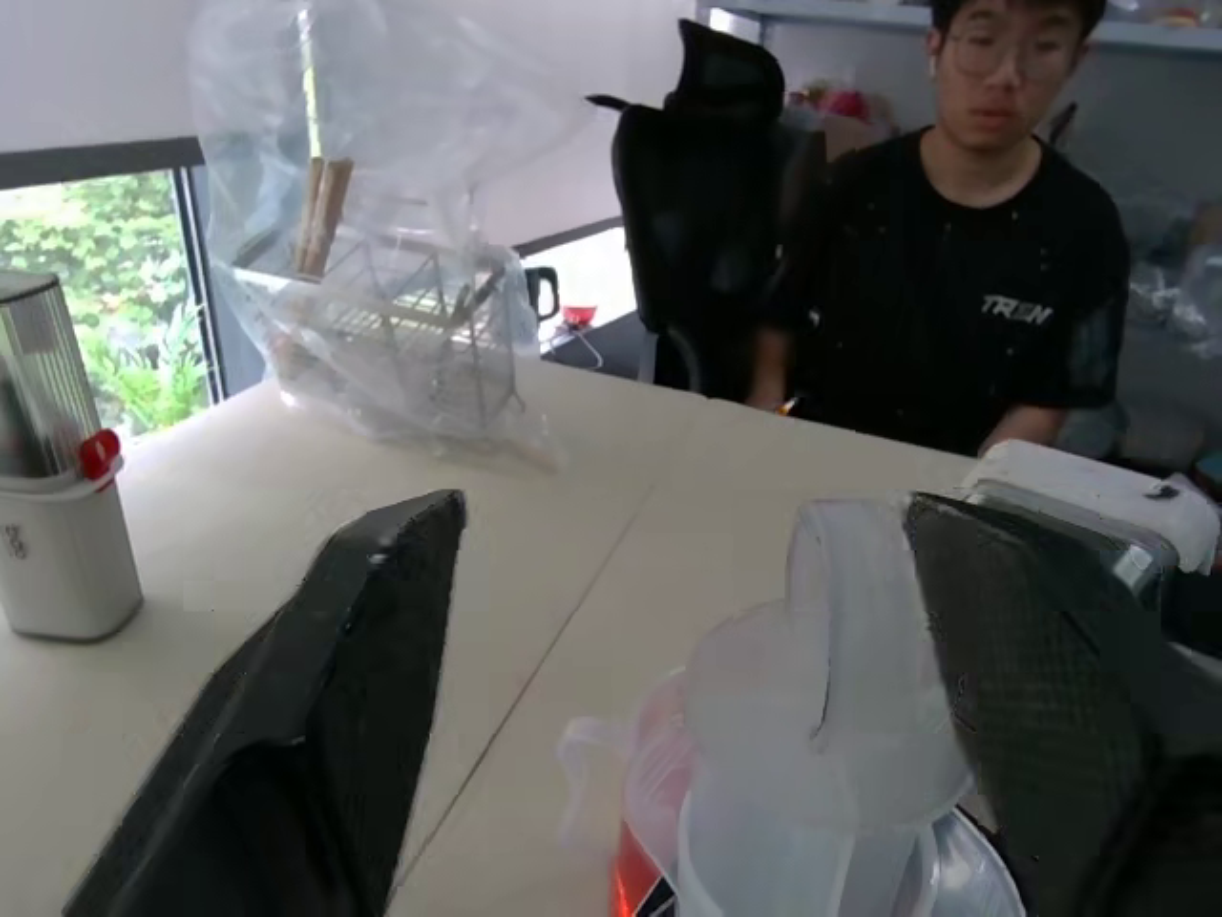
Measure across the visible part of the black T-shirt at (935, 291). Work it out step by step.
Physical span ≈ 40.1 cm
Edges: (781, 271), (1121, 315)
Apparent span = √((1121 − 781)² + (315 − 271)²) = 343 px
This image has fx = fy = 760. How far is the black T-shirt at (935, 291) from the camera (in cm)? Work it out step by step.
Distance from the camera = focal length × physical span / apparent span = 760 × 40.1 / 343 = 88.9 cm
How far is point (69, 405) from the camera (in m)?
0.361
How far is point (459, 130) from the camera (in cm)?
47.4
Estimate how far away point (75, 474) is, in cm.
36.7
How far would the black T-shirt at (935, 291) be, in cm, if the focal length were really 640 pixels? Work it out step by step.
Distance from the camera = focal length × physical span / apparent span = 640 × 40.1 / 343 = 74.8 cm
